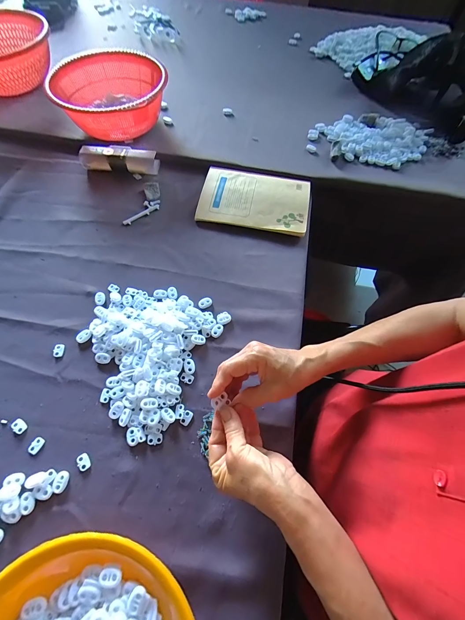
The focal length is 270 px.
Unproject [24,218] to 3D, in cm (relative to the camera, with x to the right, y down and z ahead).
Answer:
(-39.8, -17.5, 51.7)

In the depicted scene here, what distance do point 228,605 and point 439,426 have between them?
0.280 metres

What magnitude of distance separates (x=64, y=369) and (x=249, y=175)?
482 millimetres

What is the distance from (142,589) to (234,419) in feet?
0.604

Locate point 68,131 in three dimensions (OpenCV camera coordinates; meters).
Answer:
(-0.372, -0.407, 0.613)

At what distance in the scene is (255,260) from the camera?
482mm

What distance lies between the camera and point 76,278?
18.04 inches

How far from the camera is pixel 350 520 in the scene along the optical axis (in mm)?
272

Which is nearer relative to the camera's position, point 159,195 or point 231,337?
point 231,337

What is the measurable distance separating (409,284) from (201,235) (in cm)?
62.5

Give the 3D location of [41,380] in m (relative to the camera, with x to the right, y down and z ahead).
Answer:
(-0.272, 0.100, 0.383)

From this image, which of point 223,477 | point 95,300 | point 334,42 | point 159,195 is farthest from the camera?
point 334,42

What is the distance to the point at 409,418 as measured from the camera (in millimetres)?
271

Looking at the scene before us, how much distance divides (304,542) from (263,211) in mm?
480

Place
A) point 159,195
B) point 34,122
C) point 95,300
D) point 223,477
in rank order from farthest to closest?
point 34,122 > point 159,195 > point 95,300 > point 223,477

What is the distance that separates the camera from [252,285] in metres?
0.459

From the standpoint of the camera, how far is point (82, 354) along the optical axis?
401 millimetres

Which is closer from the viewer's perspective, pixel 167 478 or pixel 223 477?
pixel 223 477

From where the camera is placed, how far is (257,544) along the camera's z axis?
0.306m

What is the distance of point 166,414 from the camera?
0.358 meters

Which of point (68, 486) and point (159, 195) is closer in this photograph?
point (68, 486)

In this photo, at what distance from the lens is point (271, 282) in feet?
1.512

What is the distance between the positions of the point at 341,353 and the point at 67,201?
1.916ft
